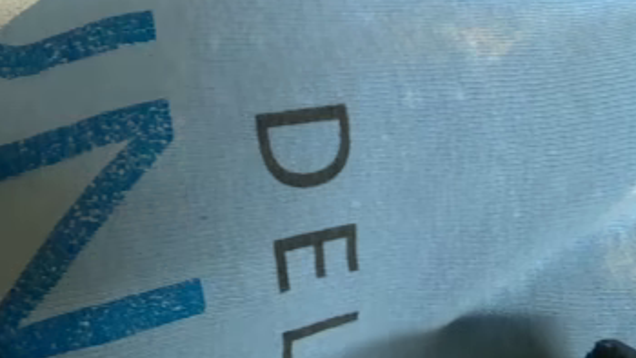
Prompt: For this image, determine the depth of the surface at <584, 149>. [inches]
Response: 4.0 inches

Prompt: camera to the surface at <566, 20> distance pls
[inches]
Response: 4.0 inches

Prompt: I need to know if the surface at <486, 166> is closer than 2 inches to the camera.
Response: no

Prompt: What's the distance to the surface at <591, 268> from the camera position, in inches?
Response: 4.2 inches

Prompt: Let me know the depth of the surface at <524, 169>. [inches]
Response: 3.9 inches

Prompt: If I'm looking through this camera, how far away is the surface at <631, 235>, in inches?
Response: 4.2 inches

